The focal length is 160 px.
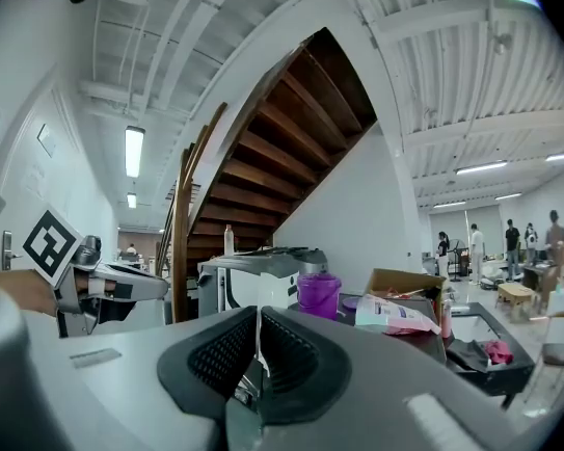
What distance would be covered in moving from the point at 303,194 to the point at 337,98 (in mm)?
1158

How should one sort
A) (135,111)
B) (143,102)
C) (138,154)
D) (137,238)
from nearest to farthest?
(143,102), (135,111), (138,154), (137,238)

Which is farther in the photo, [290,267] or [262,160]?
[262,160]

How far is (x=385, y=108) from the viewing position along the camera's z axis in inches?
46.18

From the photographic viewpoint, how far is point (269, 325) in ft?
0.299

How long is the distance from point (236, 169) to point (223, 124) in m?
0.425

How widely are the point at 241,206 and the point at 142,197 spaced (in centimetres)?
342.5

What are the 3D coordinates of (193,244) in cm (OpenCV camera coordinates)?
(-105.4, 23.0, 169.1)

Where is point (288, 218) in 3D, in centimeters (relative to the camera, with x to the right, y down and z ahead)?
(8.8, -9.5, 218.8)

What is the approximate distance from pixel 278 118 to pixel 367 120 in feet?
3.796

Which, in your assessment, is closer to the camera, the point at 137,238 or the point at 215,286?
the point at 215,286

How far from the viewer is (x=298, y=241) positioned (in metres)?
2.079

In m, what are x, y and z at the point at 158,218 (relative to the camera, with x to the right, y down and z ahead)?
(-3.560, -0.217, 3.732)

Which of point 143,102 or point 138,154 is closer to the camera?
point 143,102

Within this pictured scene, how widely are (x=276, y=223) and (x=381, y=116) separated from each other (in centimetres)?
181.3

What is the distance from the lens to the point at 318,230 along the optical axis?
192.4cm

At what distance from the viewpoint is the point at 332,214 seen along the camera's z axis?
1.825 metres

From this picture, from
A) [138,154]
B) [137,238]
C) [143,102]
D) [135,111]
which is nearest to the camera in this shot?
[143,102]

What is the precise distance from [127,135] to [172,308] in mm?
1913

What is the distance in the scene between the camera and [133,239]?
324.8cm

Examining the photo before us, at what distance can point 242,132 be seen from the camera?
3.351ft

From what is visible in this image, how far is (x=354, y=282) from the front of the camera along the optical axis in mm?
1622

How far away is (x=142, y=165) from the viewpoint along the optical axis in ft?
6.499
